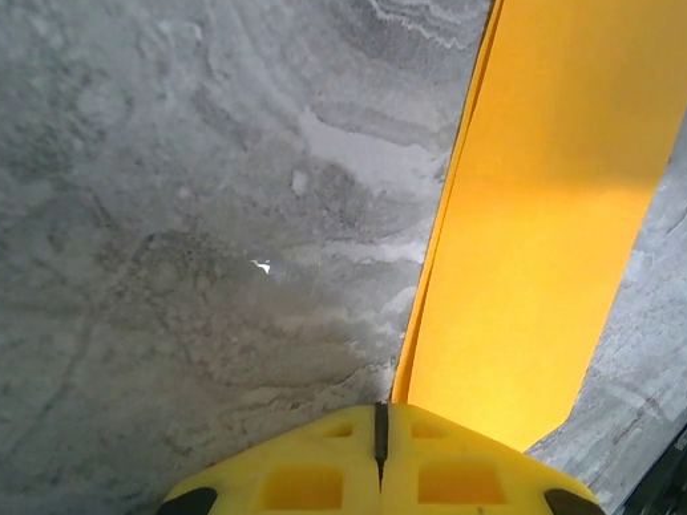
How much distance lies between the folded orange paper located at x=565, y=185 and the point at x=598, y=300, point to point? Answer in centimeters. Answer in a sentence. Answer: The distance from the folded orange paper located at x=565, y=185 to the point at x=598, y=300 is 5.7 cm.
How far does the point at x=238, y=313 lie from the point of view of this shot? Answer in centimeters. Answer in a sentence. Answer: The z-distance from the camera to the point at x=238, y=313 is 6.6 cm.
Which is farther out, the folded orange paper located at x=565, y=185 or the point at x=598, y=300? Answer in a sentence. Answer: Between the folded orange paper located at x=565, y=185 and the point at x=598, y=300, the greater distance from the camera belongs to the point at x=598, y=300.
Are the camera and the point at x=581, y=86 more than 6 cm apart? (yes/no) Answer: Yes
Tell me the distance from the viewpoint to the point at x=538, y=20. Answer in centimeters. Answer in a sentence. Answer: The camera is separated from the point at x=538, y=20 by 8.4 cm.
